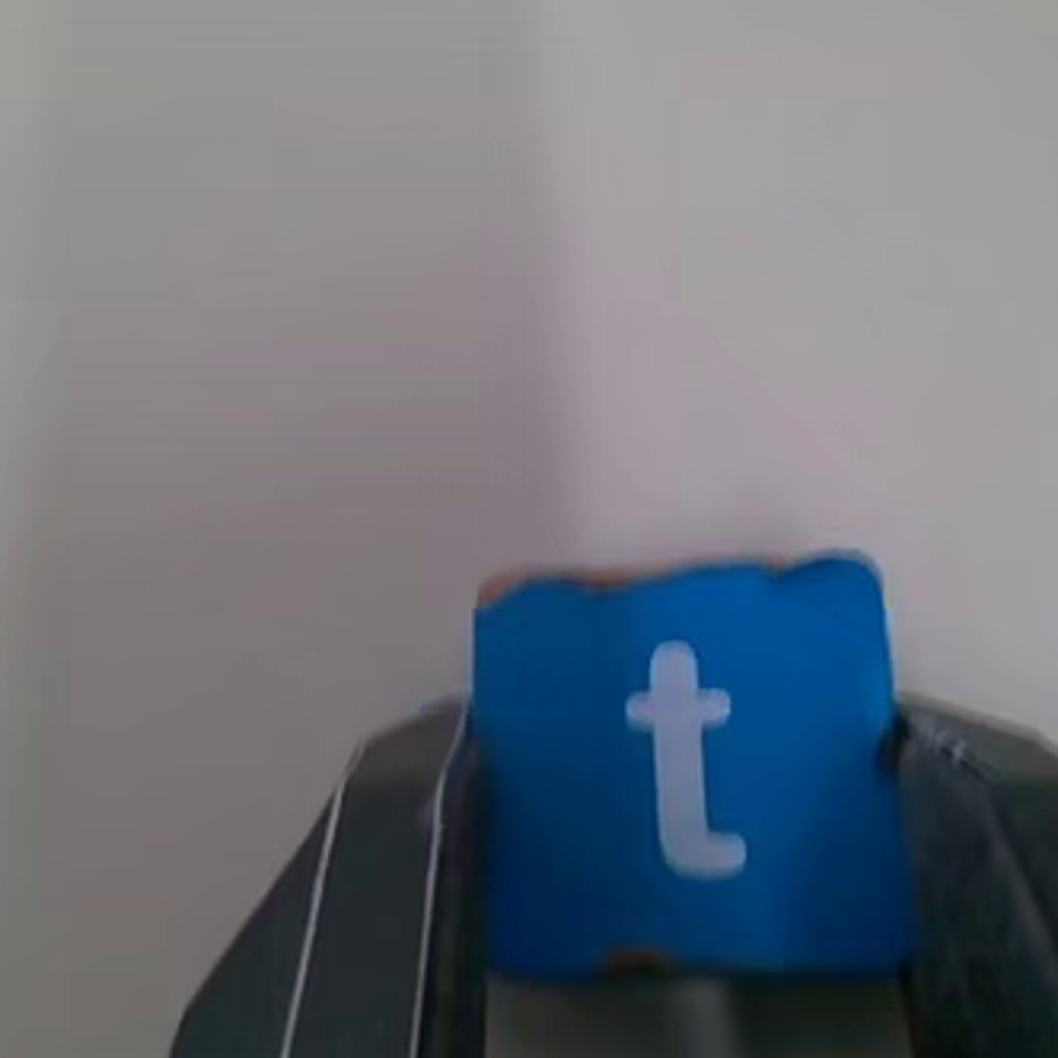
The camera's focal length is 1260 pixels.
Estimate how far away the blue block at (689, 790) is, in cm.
9.6
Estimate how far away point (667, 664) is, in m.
0.098
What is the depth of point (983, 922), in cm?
7.4
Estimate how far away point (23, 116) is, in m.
0.130
